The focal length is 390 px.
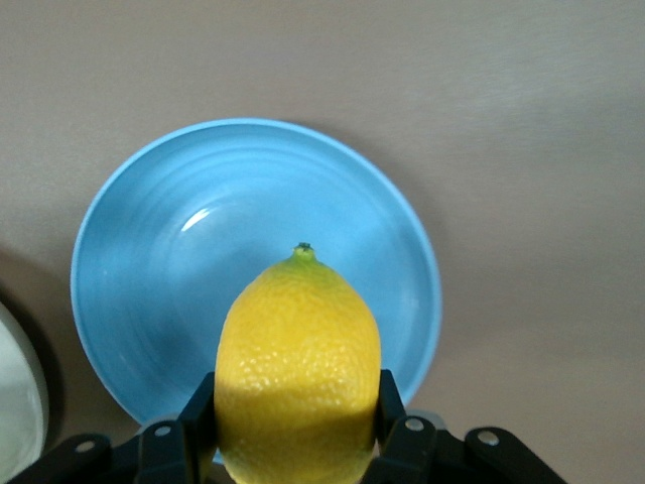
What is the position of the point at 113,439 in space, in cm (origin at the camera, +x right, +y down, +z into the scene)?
(-14.3, 13.2, 26.1)

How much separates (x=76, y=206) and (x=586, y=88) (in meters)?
0.28

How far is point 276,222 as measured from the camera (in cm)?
21.1

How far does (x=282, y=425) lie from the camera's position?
113 mm

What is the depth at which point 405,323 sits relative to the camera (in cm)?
21.2

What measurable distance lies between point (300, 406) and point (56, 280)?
201mm

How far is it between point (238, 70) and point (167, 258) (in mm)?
110

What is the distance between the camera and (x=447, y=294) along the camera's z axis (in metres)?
0.23

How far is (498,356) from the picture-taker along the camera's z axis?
232 mm

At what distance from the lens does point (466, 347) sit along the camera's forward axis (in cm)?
23.2

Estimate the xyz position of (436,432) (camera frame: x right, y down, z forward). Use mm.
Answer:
(32, 54, 111)

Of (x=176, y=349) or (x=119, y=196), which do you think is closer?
(x=119, y=196)

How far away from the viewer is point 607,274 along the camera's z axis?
21.7cm

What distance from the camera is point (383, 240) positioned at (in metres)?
0.20

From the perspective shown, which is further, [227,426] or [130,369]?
[130,369]

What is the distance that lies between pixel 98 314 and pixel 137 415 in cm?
6.5

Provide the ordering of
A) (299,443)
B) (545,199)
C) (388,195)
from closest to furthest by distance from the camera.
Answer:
(299,443) < (388,195) < (545,199)
